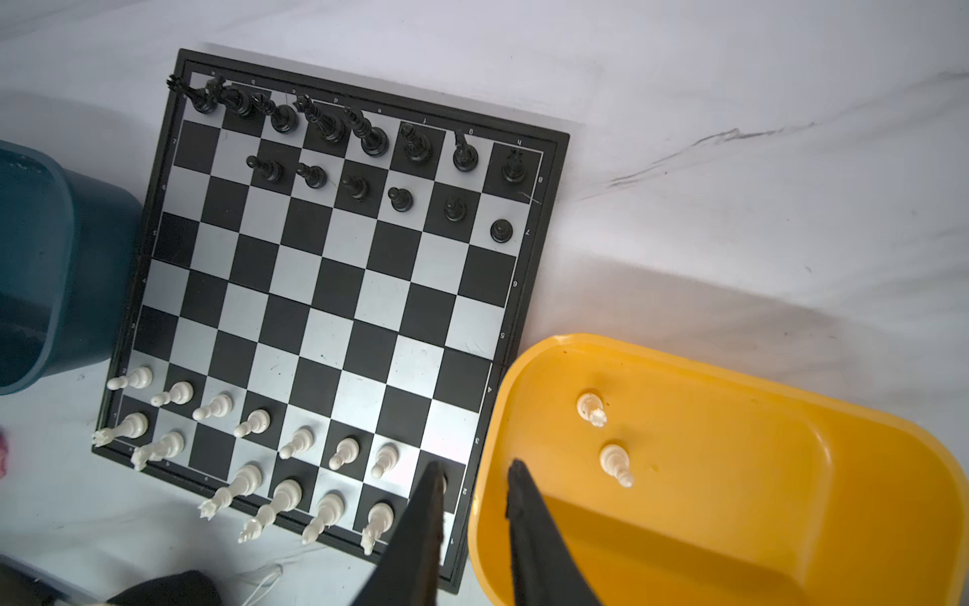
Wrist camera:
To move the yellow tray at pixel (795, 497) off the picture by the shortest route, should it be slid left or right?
Right
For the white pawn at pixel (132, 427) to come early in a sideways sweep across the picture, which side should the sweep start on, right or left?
Left
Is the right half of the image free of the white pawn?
Yes
